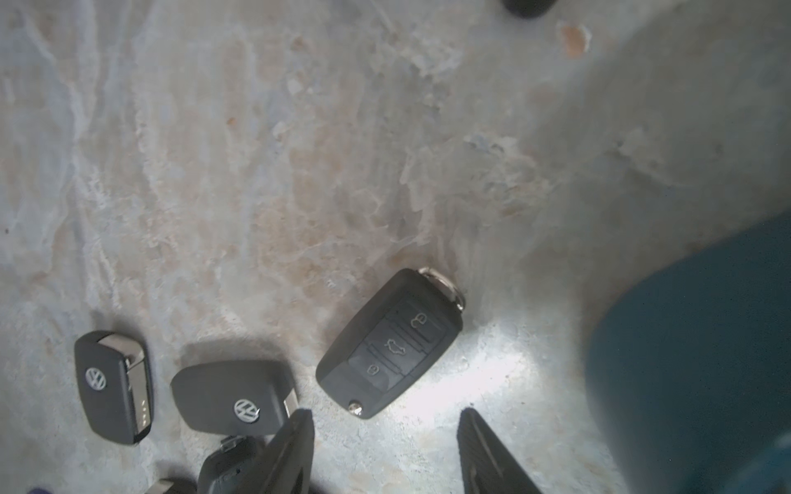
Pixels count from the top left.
- TCP to the car key near (405, 328) along tool axis: 2.2 centimeters
- claw alignment to the car key near (405, 328): right by 0.7 centimeters and up by 1.9 centimeters
